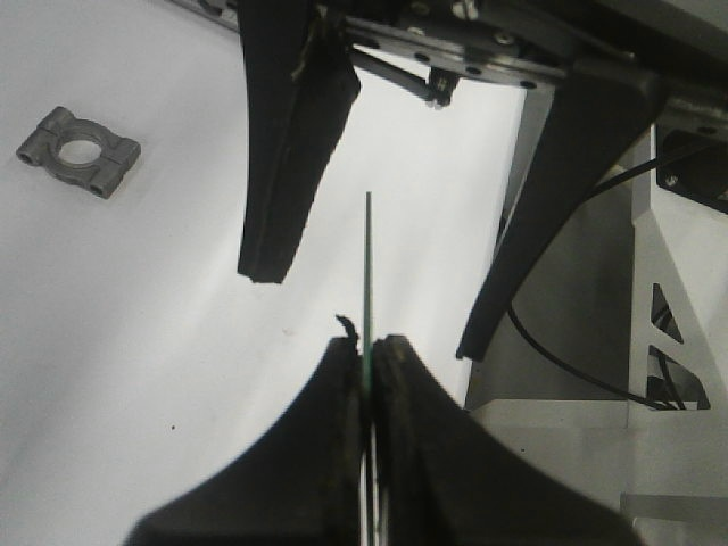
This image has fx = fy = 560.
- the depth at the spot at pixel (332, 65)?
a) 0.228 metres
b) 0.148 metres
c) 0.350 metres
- b
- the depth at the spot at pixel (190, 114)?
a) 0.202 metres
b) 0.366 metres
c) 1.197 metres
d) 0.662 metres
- b
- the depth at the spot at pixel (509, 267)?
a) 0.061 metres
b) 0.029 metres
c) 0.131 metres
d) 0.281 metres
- c
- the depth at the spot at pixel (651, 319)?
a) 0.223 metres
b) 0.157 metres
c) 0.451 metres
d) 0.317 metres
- c
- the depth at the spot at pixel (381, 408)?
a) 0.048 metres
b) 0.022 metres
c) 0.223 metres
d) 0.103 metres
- d
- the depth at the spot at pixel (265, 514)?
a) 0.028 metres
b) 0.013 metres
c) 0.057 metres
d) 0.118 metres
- c
